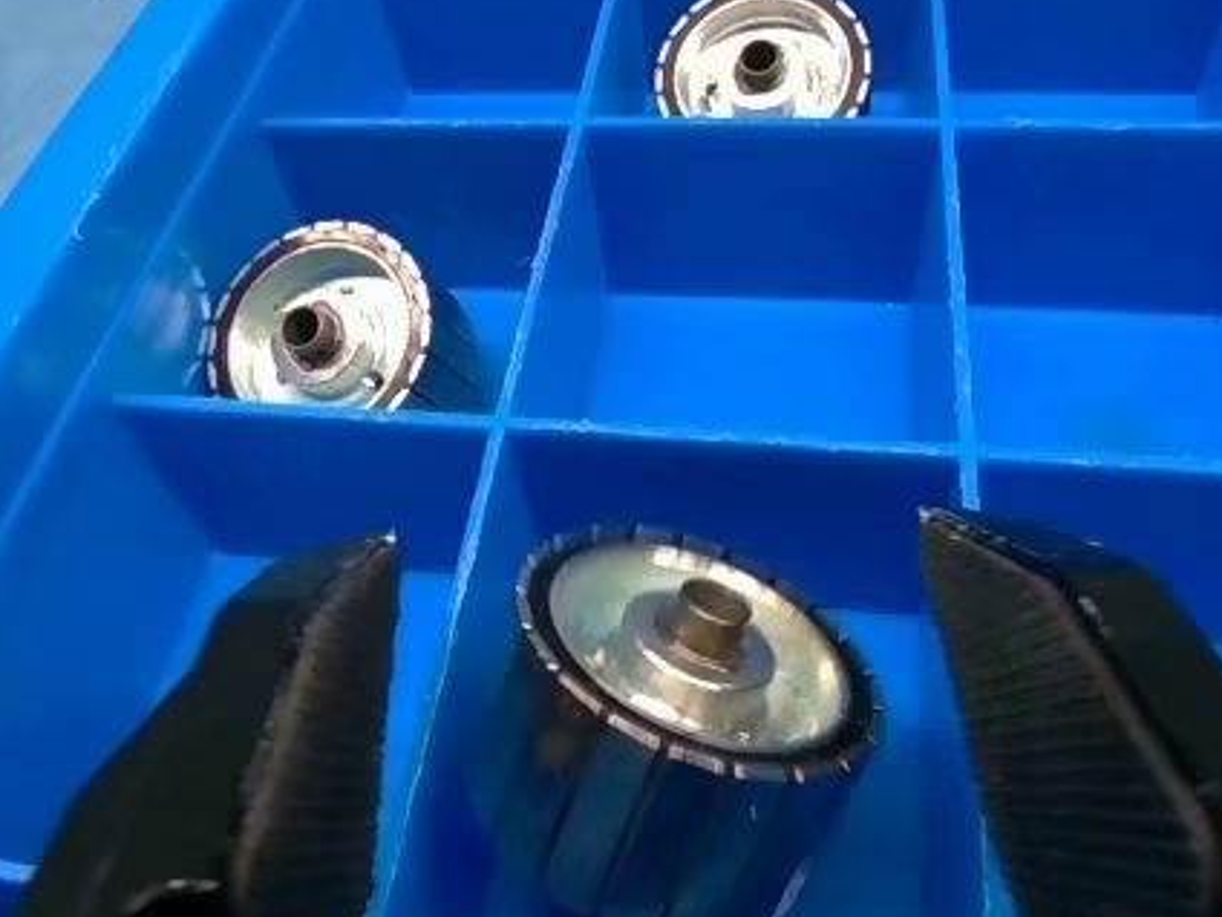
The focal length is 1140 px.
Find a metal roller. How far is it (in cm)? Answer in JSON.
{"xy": [681, 719], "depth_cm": 11.4}
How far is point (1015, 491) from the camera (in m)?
0.135
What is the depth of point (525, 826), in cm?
12.1
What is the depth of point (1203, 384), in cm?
17.5
